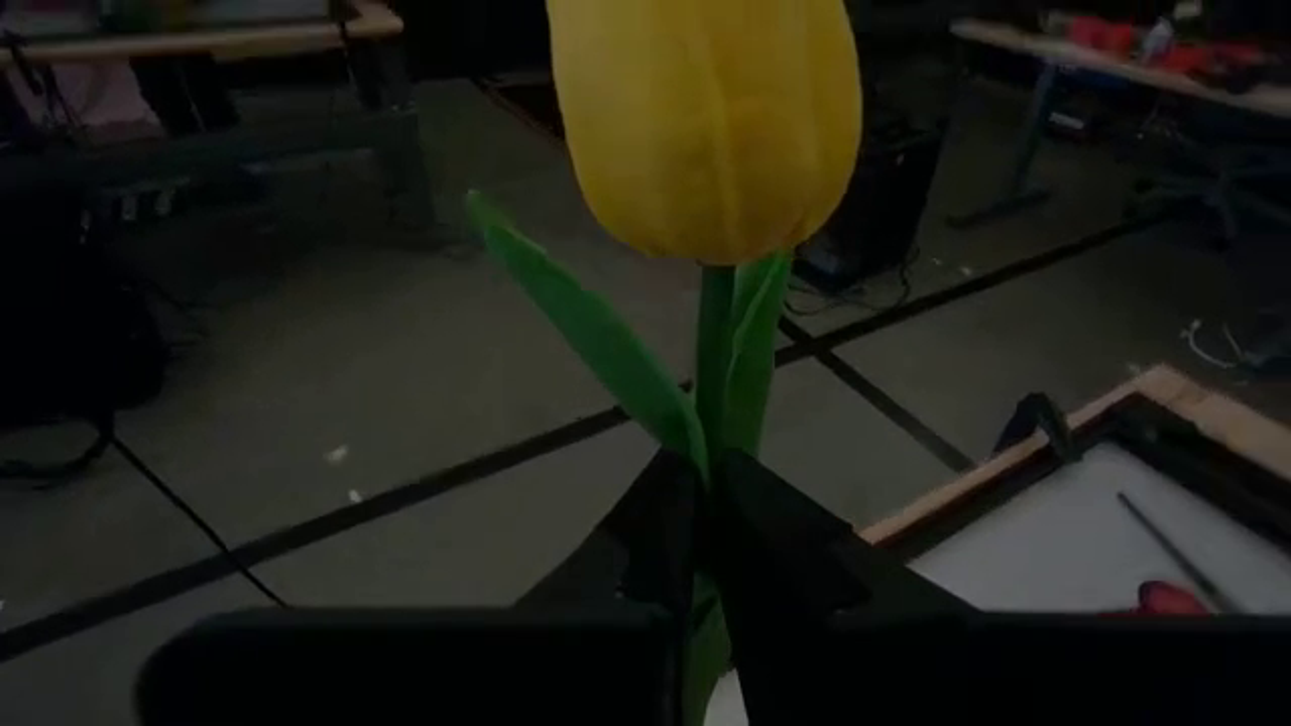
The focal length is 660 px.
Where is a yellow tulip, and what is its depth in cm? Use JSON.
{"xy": [707, 83], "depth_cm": 7.5}
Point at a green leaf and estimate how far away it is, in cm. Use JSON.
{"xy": [585, 319], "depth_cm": 10.3}
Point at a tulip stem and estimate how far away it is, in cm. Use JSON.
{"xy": [719, 275], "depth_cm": 9.8}
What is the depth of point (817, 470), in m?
1.788
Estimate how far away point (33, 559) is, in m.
1.543
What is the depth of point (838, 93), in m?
0.084
